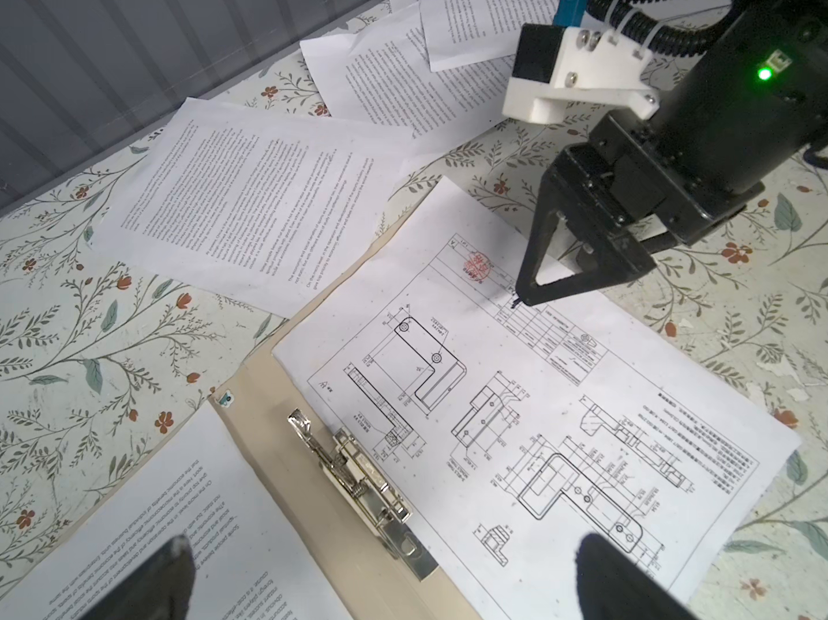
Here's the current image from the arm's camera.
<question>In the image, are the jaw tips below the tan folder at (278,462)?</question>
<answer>Yes.</answer>
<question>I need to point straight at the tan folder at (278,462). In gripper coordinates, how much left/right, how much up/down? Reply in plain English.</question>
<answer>Move 3.0 in to the left and 4.8 in down.</answer>
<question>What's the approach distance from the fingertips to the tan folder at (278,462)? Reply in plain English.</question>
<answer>Around 6.3 in to go.</answer>
